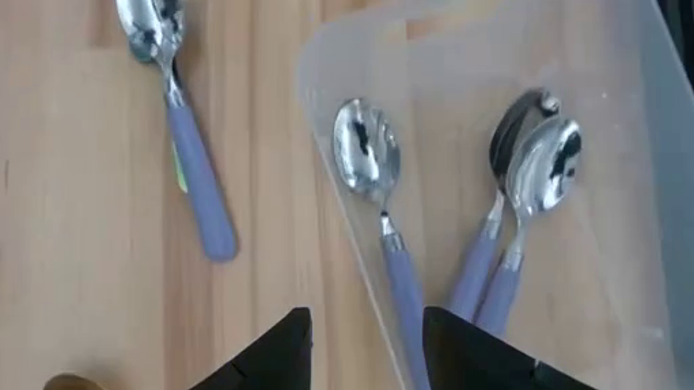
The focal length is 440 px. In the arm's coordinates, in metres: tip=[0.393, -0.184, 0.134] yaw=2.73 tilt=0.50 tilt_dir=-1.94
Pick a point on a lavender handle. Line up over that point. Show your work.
Lavender handle: pixel (204, 190)
Going straight down, the gripper lands at: (356, 315)
Offset right in the picture ≈ -0.083 m
Offset up in the picture ≈ 0.066 m
Picture right, in the arm's axes = (cos(yaw), sin(yaw)) = (cos(2.73), sin(2.73)) = (-0.916, 0.400)
Picture up, in the arm's axes = (-sin(yaw), cos(yaw)) = (-0.400, -0.916)
Move = offset right * picture right + offset up * picture up = -0.083 * (-0.916, 0.400) + 0.066 * (-0.400, -0.916) = (0.050, -0.094) m
New position = tip + move = (0.393, -0.184) + (0.050, -0.094) = (0.443, -0.278) m
Distance to move = sqrt(0.050^2 + (-0.094)^2) = 0.106 m
Lined up to begin with (within 0.02 m)? 0.106 >= 0.02, so no
